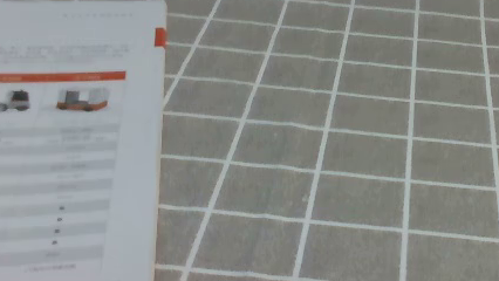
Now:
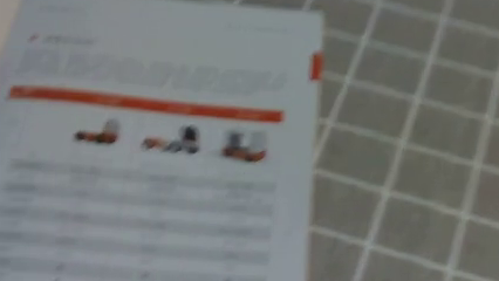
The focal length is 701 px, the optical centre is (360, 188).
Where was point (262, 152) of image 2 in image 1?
[104, 103]
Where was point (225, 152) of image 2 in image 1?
[60, 106]
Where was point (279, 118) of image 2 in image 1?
[121, 77]
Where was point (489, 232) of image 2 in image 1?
[353, 139]
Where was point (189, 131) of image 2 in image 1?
[18, 94]
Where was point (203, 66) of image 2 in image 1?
[36, 46]
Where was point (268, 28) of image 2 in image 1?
[107, 16]
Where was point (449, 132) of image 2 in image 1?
[302, 73]
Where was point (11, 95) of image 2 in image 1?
out of view
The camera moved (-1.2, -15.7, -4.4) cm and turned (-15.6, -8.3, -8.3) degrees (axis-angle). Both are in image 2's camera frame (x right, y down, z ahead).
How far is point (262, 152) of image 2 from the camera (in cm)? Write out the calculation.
Match in image 1: (104, 103)
Lens distortion: small
With the camera's turn undone = (104, 103) rotated by (15.6, 8.3, 8.3) degrees = (228, -126)
Shift in y = -126 − 152 = -278 px
Pixels from centre = -126 − 188 = -314 px
Depth = (focal length × move down − pixels from centre × move ahead) / shift = (701 × (-15.7) − (-314) × (-4.4)) / (-278) = (-11005.7 − 1381.6) / (-278) = -12387.3 / (-278) = 44.6 cm
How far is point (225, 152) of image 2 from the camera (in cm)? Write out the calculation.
Match in image 1: (60, 106)
Lens distortion: small
With the camera's turn undone = (60, 106) rotated by (15.6, 8.3, 8.3) degrees = (185, -127)
Shift in y = -127 − 152 = -279 px
Pixels from centre = -127 − 188 = -315 px
Depth = (focal length × move down − pixels from centre × move ahead) / shift = (701 × (-15.7) − (-315) × (-4.4)) / (-279) = (-11005.7 − 1386) / (-279) = -12391.7 / (-279) = 44.4 cm
